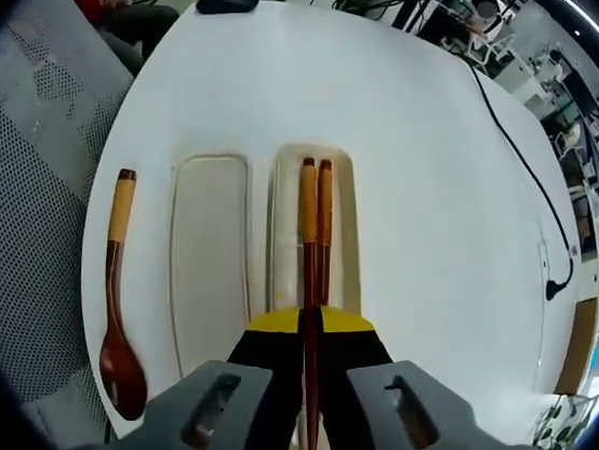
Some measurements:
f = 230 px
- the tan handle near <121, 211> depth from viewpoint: 0.128 metres
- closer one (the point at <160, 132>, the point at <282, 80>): the point at <160, 132>
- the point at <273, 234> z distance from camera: 0.151 metres
